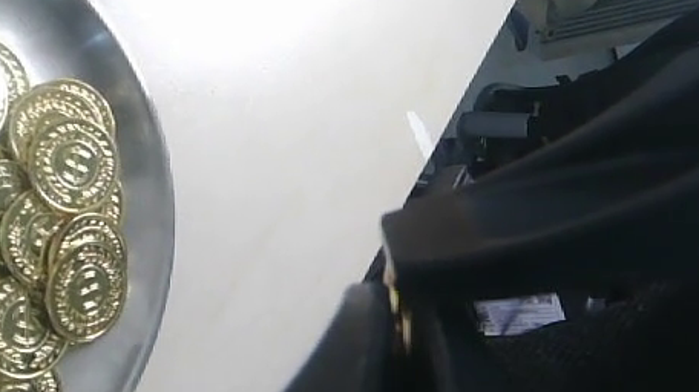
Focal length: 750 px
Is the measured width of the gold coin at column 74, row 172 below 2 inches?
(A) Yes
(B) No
A
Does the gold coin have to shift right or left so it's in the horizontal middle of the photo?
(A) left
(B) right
B
